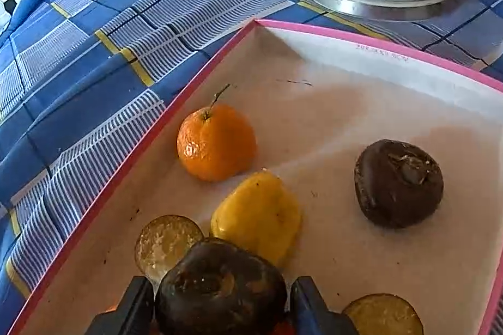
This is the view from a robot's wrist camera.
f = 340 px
[request] Is the orange seen at (214, 139) wider than a width of 70 mm? Return JSON.
[reply] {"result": false}
[request] In the picture, is the orange seen at (214, 139) further left or further right than the dark fruit seen at (399, 181)? Return JSON.
[reply] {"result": "left"}
[request] Which way does the cloth seen at (99, 46) need to move relative to the camera to reach the dark fruit seen at (399, 181), farther or closer? Return JSON.
[reply] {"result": "closer"}
[request] In the picture, would the orange seen at (214, 139) be moved right or left to get to the cloth seen at (99, 46)? Return JSON.
[reply] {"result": "left"}
[request] From the cloth seen at (99, 46), which vertical direction in the image leads to the dark fruit seen at (399, 181)? Say up or down. Return JSON.
[reply] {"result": "down"}
[request] Relative to the cloth seen at (99, 46), is the orange seen at (214, 139) up or down in the image? Return JSON.
[reply] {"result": "down"}
[request] depth relative to the camera, the cloth seen at (99, 46) vs the orange seen at (214, 139): farther or closer? Return JSON.
[reply] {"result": "farther"}
